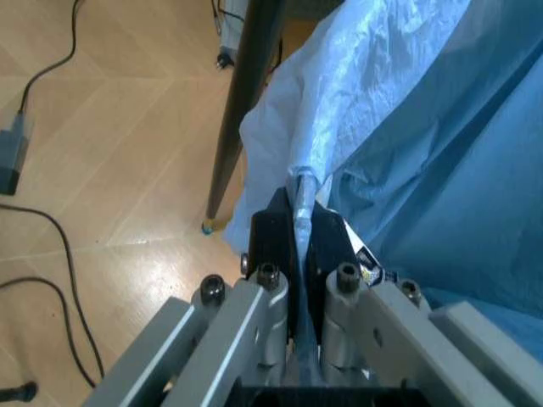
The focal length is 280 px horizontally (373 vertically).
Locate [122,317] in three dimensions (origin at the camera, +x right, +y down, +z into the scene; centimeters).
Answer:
(-38.5, 21.6, 71.3)

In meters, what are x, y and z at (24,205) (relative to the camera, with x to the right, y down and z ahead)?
(-0.638, -0.003, 0.707)

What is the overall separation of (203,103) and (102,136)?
0.30m

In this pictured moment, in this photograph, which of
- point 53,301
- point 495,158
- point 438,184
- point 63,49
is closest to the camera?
point 495,158

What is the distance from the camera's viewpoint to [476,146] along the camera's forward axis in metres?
0.18

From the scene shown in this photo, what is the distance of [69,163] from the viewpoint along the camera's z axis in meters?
0.75

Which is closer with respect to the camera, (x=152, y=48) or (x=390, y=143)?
(x=390, y=143)

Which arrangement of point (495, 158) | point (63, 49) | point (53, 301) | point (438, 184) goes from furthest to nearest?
point (63, 49) → point (53, 301) → point (438, 184) → point (495, 158)

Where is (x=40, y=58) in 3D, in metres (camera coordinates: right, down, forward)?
(-0.666, -0.323, 0.789)

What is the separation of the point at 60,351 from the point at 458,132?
0.85 meters

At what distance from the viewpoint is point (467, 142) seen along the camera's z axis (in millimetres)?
197

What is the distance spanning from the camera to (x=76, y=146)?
2.515 ft

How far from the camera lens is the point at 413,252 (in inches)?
9.68

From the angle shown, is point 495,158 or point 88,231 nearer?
point 495,158

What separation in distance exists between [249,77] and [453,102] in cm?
23.2

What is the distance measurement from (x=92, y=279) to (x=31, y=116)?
0.39 m

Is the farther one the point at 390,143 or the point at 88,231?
the point at 88,231

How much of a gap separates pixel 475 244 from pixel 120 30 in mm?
1018

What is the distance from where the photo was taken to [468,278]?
0.724 feet

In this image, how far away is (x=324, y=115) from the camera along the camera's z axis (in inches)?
4.09

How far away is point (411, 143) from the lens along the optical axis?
0.697ft

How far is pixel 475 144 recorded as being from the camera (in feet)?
0.61

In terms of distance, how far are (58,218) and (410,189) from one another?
83.6 cm
